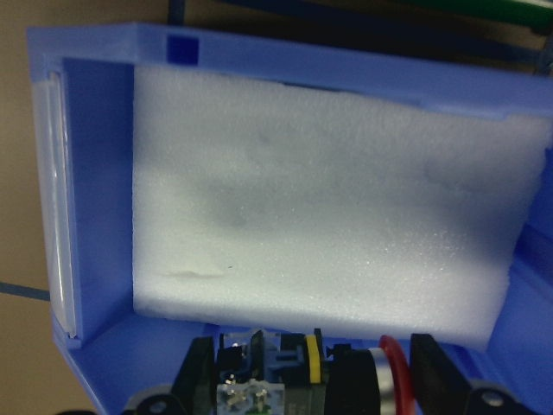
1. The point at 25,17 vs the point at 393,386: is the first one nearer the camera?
Nope
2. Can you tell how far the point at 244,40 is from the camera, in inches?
5 in
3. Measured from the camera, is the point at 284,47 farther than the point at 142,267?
Nope
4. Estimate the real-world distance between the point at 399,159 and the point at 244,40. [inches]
6 in
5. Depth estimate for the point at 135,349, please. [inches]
10 in
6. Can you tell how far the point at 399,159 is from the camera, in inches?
10 in
